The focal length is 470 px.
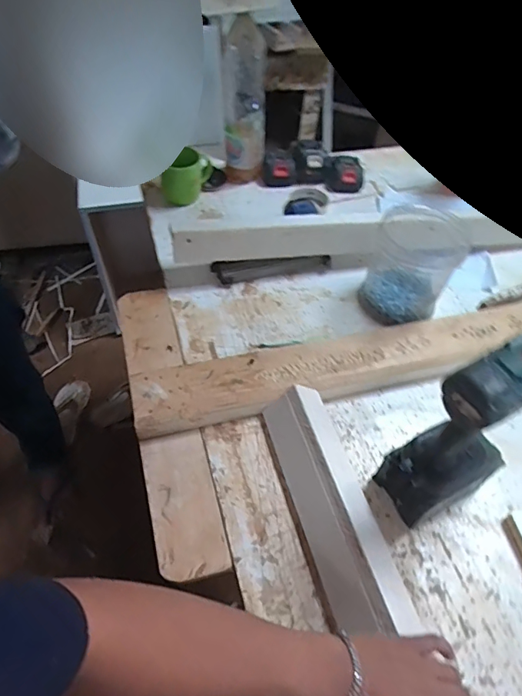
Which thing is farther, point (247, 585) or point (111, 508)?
point (111, 508)

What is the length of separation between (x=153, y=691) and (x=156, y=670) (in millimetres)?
17

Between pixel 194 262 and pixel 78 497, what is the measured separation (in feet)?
3.534

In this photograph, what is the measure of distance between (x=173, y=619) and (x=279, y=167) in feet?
3.227

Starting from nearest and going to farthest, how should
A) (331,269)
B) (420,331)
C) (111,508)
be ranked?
(420,331) → (331,269) → (111,508)

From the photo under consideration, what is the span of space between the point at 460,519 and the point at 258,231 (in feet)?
1.816

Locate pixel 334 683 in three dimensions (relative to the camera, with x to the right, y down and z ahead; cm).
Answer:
(6.0, 27.6, 37.4)

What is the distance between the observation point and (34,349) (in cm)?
175.6

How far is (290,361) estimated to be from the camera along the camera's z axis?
2.435 ft

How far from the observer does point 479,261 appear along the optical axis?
3.169 ft

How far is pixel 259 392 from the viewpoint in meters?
0.687

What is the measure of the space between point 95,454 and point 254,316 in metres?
1.017

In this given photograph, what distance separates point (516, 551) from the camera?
58.8 centimetres

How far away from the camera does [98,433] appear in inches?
61.70

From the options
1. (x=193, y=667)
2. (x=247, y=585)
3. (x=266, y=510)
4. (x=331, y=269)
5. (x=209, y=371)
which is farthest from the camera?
(x=331, y=269)

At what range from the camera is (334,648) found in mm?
399

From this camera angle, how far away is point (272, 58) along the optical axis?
2528 mm

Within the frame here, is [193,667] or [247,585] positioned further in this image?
[247,585]

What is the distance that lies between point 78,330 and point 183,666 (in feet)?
5.605

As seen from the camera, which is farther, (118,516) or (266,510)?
(118,516)

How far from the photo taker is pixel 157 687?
1.007 ft

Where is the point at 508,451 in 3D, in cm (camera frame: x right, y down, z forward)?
(36.4, 15.3, 68.5)

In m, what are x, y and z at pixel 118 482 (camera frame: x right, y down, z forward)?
(-0.491, 0.462, 1.572)
